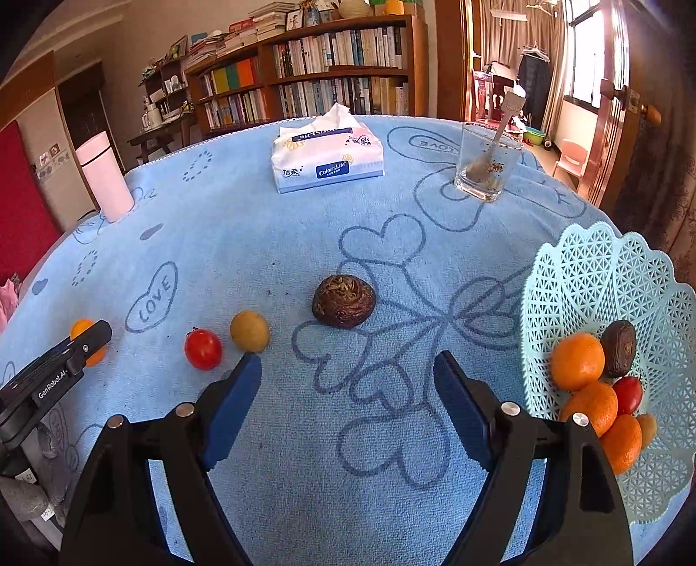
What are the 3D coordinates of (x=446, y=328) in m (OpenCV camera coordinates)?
(0.066, 0.028, 0.164)

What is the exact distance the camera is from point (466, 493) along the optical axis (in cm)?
9.7

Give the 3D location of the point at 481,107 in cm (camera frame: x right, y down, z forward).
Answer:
(136.8, -177.2, 197.7)

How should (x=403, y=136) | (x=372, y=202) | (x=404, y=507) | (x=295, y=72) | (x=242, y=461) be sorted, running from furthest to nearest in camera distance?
(x=295, y=72), (x=403, y=136), (x=372, y=202), (x=242, y=461), (x=404, y=507)

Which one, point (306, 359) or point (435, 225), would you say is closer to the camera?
point (306, 359)

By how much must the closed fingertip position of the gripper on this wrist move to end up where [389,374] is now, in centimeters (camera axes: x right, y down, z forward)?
(2.5, 1.6, 2.0)

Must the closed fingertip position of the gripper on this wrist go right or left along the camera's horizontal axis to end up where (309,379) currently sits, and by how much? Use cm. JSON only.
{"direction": "left", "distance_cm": 2.2}

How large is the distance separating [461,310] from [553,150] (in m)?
4.36

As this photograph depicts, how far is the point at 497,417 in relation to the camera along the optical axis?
2.58 inches

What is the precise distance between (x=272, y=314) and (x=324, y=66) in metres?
1.34

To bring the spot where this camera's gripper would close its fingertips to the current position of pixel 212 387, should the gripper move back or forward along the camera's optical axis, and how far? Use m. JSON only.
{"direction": "back", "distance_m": 0.048}

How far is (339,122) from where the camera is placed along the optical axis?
0.28m

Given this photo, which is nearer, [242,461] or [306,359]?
[242,461]

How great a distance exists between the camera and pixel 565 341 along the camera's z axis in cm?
11.9

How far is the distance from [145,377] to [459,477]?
0.721 ft

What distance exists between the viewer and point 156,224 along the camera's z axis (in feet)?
0.93

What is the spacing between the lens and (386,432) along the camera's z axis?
5.01 inches

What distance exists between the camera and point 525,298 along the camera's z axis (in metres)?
0.12

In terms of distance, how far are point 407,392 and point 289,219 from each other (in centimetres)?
18.8

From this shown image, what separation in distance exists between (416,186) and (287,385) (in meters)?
0.24

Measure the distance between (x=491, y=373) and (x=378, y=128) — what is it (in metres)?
0.38

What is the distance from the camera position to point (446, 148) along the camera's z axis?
1.110 feet

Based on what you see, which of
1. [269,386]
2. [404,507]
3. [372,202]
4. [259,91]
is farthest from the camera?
[259,91]

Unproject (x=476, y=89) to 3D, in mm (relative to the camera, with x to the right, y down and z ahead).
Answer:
(1249, -1855, 1799)

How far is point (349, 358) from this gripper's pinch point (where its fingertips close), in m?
0.03

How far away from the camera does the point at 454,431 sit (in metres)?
0.12

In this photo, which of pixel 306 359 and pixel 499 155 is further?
pixel 499 155
